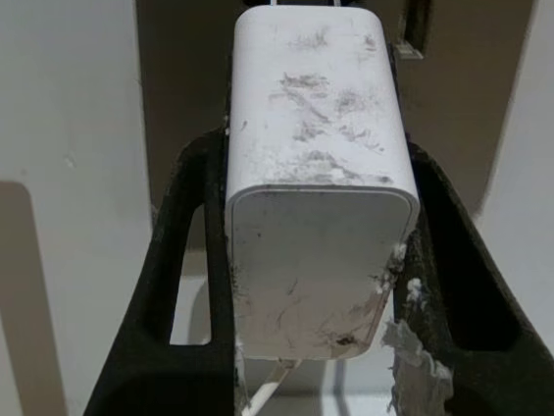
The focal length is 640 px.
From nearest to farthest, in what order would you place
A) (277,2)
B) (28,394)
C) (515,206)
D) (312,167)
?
1. (312,167)
2. (277,2)
3. (515,206)
4. (28,394)

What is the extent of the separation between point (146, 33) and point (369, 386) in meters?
0.135

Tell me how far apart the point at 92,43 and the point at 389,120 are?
7.4 cm

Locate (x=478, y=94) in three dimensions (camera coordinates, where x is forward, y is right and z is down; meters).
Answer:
(0.144, 0.045, -0.025)

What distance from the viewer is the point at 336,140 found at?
0.097 meters

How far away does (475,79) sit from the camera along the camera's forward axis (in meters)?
0.142

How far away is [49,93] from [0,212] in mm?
37

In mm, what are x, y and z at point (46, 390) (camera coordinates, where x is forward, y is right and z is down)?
(198, -72, 57)

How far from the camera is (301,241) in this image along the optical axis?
0.333 ft

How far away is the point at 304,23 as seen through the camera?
111 millimetres

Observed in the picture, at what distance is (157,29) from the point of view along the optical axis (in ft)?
0.424

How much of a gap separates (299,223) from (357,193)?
10mm

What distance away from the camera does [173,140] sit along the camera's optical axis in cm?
14.4

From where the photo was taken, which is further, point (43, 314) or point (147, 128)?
point (43, 314)

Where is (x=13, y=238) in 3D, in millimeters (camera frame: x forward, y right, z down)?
(166, -70, 8)

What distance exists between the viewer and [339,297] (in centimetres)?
11.4

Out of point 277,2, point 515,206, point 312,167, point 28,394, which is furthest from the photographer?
point 28,394

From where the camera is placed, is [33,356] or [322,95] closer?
[322,95]

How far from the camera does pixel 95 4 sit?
134 mm

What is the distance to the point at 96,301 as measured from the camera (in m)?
0.180

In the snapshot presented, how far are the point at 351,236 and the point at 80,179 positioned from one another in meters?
0.084

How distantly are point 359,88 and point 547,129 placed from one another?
7.9cm
